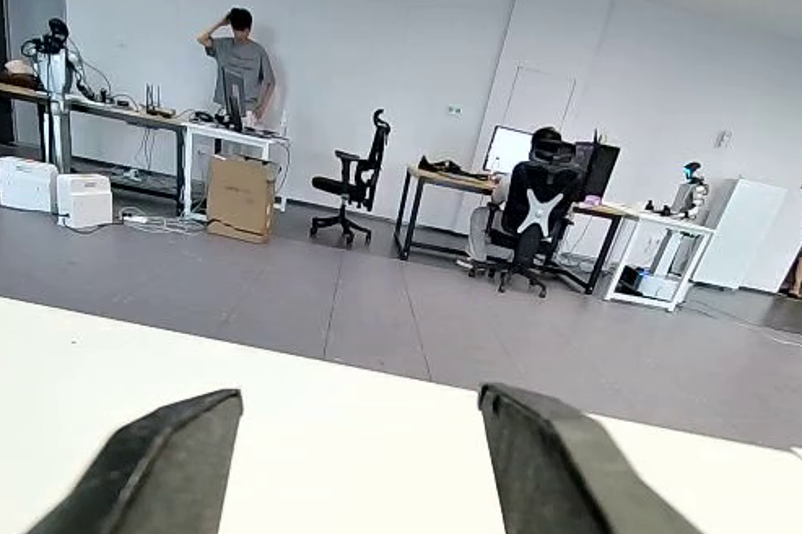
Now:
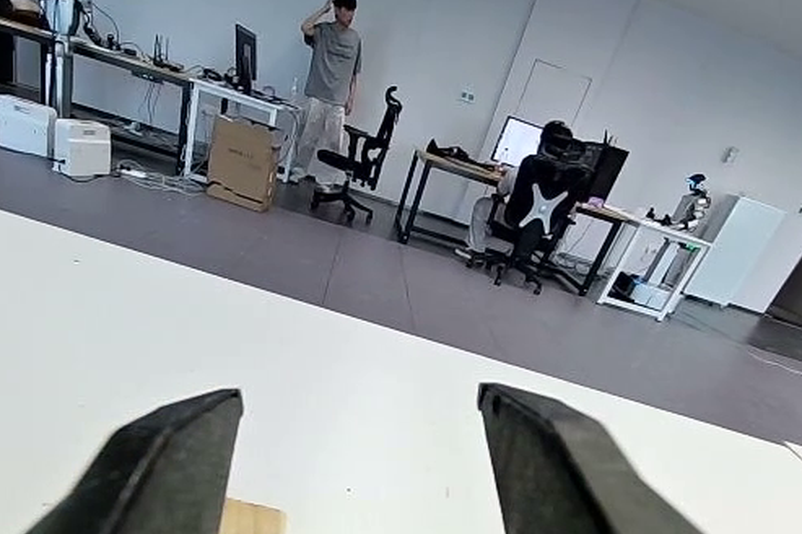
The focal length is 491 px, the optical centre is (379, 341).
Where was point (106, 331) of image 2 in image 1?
[101, 416]
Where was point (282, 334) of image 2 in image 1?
[271, 397]
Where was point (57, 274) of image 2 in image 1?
[54, 361]
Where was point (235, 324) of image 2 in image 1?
hidden
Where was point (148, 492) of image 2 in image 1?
on the gripper
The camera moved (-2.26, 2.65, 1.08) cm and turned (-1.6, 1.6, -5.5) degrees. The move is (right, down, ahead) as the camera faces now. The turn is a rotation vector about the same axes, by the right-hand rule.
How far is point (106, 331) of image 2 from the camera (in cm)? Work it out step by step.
In image 1: (101, 416)
Lens distortion: small
With the camera's turn undone = (101, 416) rotated by (1.6, -1.6, 5.5) degrees = (78, 375)
Disparity in y = 375 - 331 = 44 px
Pixels from centre = 375 - 341 = 34 px
Depth = (focal length * move down - pixels from centre * move ahead) / disparity = (491 * 2.65 - 34 * 1.08) / 44 = (1301.15 - 36.72) / 44 = 1264.43 / 44 = 28.7 cm
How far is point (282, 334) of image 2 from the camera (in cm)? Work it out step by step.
In image 1: (271, 397)
Lens distortion: small
With the camera's turn undone = (271, 397) rotated by (1.6, -1.6, 5.5) degrees = (253, 372)
Disparity in y = 372 - 334 = 38 px
Pixels from centre = 372 - 341 = 31 px
Depth = (focal length * move down - pixels from centre * move ahead) / disparity = (491 * 2.65 - 31 * 1.08) / 38 = (1301.15 - 33.48) / 38 = 1267.67 / 38 = 33.4 cm
